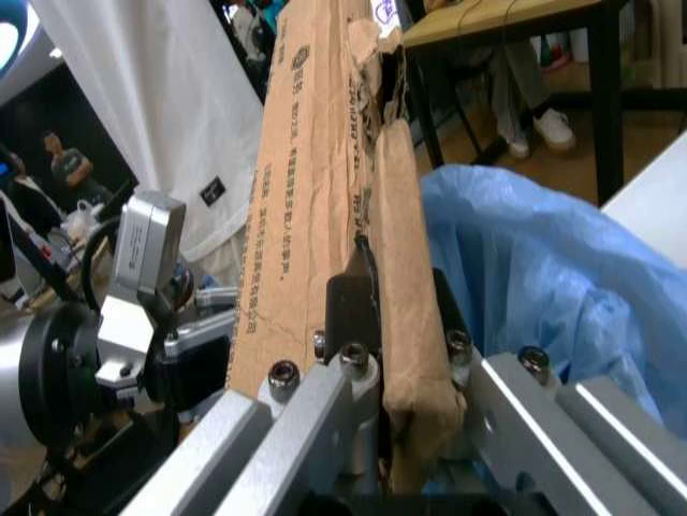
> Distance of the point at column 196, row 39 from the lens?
About 71.8 cm.
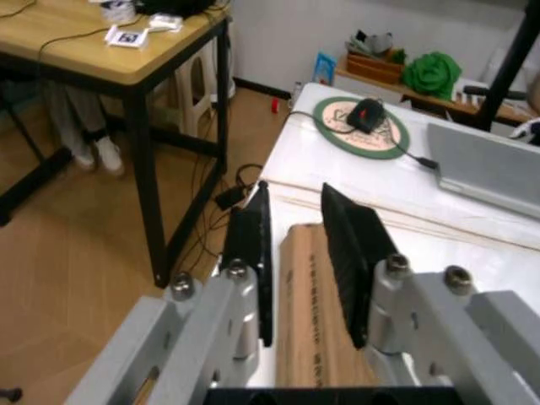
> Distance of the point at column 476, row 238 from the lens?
About 43.8 cm.
